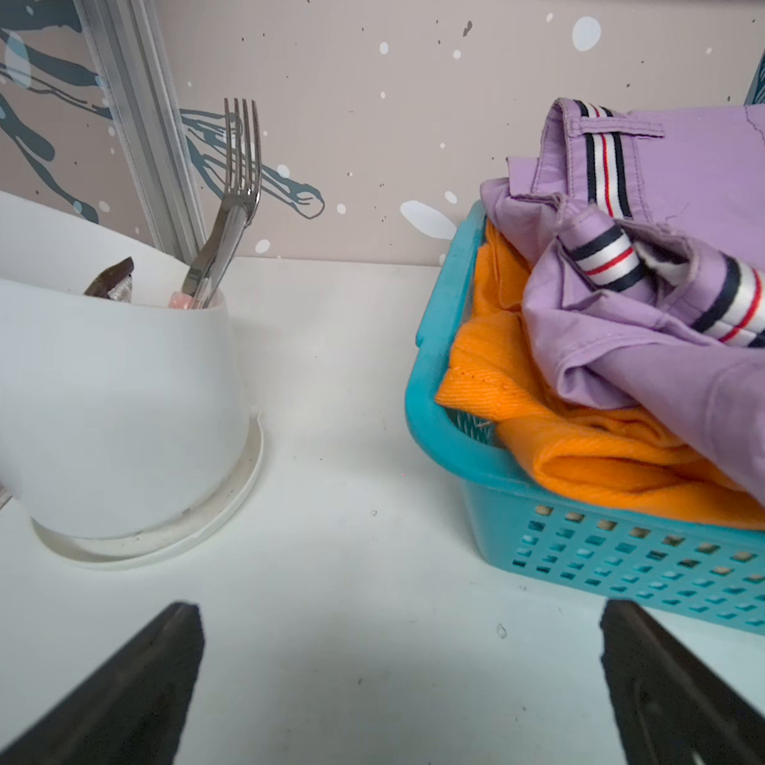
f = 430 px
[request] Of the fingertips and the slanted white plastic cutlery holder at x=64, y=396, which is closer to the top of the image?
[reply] the slanted white plastic cutlery holder at x=64, y=396
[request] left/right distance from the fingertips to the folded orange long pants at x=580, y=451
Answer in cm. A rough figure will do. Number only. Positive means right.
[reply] 5
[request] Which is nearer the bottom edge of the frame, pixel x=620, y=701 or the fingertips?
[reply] pixel x=620, y=701
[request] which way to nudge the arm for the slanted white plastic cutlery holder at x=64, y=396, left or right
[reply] left
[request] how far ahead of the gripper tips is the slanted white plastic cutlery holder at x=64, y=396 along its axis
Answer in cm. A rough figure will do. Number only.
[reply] 7
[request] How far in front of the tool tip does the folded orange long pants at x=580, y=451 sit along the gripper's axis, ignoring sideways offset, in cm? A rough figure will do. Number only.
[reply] 3
